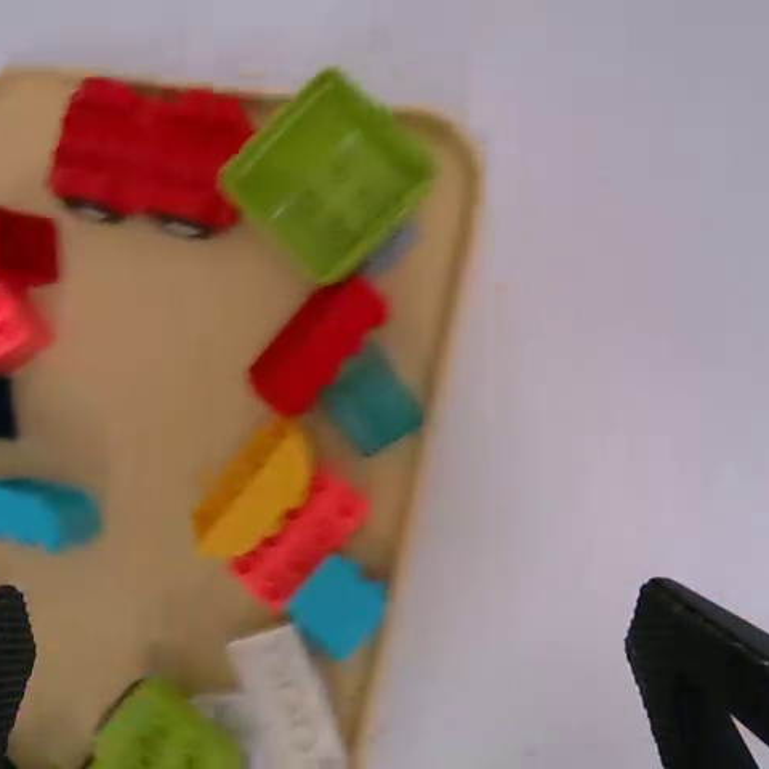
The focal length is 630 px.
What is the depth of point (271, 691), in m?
0.262
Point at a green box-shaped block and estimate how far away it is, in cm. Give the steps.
Position in the image: (332, 175)
Edge pixels: (274, 235), (393, 113)
Apparent size = √((393 − 274)² + (235 − 113)²) = 170 px
Physical size ≈ 6.4 cm
Distance = focal length × physical size ÷ apparent size = 630 × 6.4 ÷ 170 = 23.7 cm
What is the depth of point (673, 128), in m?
0.258
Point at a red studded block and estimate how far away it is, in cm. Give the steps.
Position in the image: (305, 540)
Edge pixels: (250, 593), (351, 486)
Apparent size = √((351 − 250)² + (593 − 486)²) = 147 px
Physical size ≈ 6.5 cm
Distance = focal length × physical size ÷ apparent size = 630 × 6.5 ÷ 147 = 27.9 cm
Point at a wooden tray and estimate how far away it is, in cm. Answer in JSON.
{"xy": [156, 351], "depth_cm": 29.9}
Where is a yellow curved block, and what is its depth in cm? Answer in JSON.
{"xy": [255, 489], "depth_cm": 25.2}
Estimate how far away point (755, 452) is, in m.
0.245
